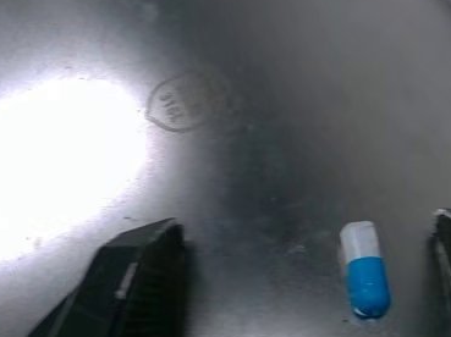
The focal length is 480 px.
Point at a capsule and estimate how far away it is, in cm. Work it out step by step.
Pixel: (367, 280)
Endpoints: (356, 223), (373, 318)
Apparent size = sqrt((373 - 356)**2 + (318 - 223)**2) = 97 px
Actual size ~ 2.0 cm
Depth = focal length * actual size / apparent size = 480 * 2.0 / 97 = 9.9 cm
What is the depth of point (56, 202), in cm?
10.8
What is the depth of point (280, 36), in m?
0.131
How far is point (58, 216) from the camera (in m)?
0.106
